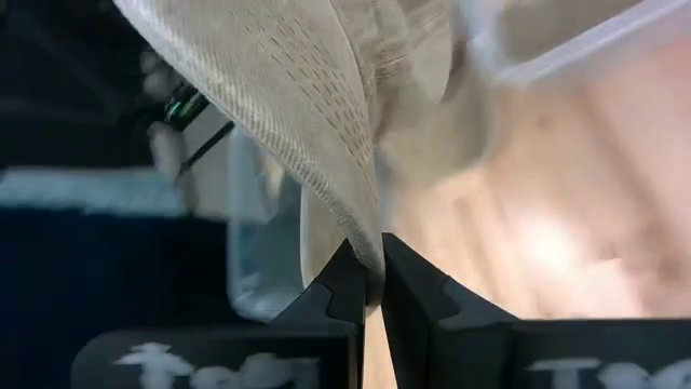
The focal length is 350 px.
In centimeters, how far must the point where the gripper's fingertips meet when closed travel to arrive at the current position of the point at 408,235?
38.3

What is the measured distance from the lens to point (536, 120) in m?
0.388

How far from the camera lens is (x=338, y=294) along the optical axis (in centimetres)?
6.7

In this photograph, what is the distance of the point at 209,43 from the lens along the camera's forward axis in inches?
2.81

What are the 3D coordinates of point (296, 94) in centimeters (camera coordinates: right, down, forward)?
(-1.1, -2.4, 8.4)

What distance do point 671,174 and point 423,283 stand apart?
378 mm

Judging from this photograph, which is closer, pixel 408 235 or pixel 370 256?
pixel 370 256

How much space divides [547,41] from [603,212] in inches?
7.57

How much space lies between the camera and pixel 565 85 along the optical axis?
37.1 cm

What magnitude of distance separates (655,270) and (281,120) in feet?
1.316

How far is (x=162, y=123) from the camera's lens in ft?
2.727

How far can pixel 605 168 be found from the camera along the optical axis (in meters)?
0.349

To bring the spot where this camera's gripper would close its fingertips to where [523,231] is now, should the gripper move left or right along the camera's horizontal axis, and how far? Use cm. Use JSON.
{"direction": "right", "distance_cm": 19.2}

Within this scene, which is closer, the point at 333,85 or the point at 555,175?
the point at 333,85

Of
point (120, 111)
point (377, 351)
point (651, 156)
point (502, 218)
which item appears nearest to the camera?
point (651, 156)

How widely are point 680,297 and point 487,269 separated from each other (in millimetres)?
168

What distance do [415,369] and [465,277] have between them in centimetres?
39.3

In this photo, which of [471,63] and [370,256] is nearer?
[370,256]

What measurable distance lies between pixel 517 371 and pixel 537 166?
0.404 m

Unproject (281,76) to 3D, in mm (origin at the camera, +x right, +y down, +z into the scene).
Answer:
(-15, -28, 83)

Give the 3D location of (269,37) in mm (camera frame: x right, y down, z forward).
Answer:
(-18, -38, 83)

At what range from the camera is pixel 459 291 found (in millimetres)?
69

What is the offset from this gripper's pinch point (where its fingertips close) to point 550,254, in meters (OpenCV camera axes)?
(0.213, 0.046, 0.268)

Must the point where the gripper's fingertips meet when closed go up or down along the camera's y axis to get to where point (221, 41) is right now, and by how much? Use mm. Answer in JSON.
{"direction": "up", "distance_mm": 51}

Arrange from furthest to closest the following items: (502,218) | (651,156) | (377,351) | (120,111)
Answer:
(120,111) > (377,351) > (502,218) > (651,156)

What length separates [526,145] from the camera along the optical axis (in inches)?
15.50

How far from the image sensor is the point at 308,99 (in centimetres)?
8.6
